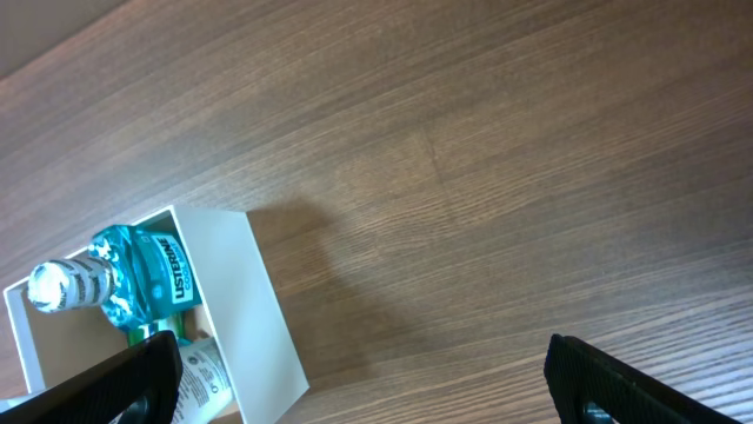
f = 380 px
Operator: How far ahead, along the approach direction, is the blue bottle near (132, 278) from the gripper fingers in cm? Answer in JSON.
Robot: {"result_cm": 14.4}
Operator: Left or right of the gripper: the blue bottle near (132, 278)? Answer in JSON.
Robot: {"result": "left"}
